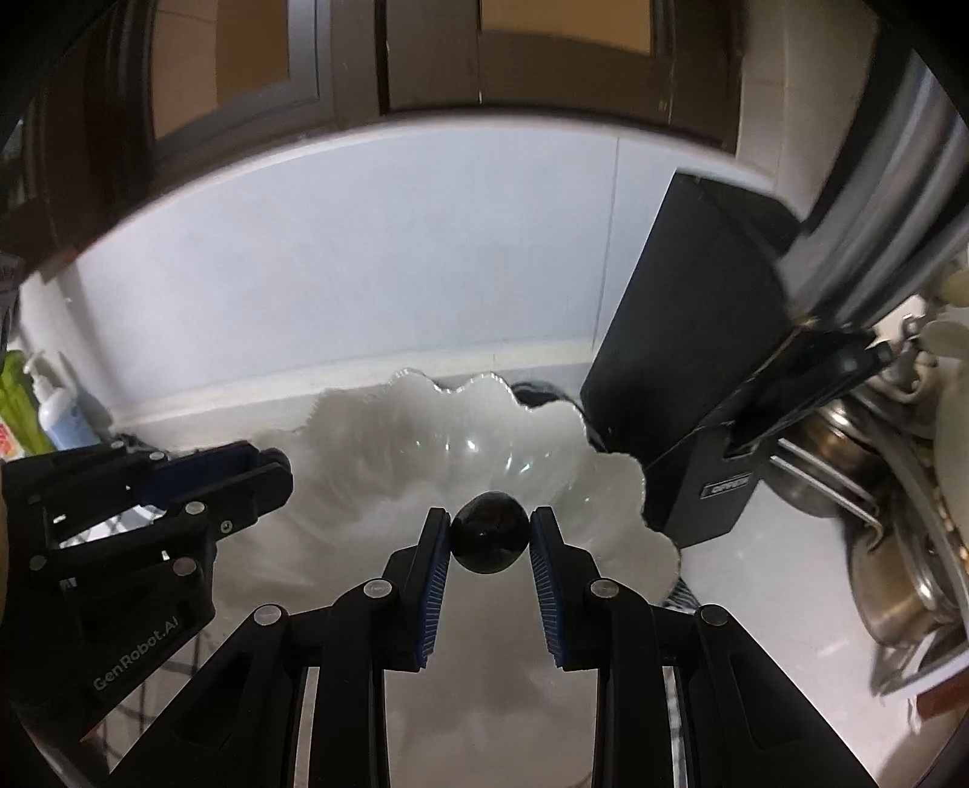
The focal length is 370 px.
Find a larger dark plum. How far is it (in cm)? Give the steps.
Location: (491, 538)
Edge pixels: (462, 507), (515, 560)
Size in the image = sqrt((515 - 462)**2 + (560 - 507)**2) = 75 px
Actual size ~ 2.4 cm
Distance = focal length * actual size / size in the image = 370 * 2.4 / 75 = 11.8 cm
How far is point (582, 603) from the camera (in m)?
0.075
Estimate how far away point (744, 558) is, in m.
0.226
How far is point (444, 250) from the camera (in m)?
0.259
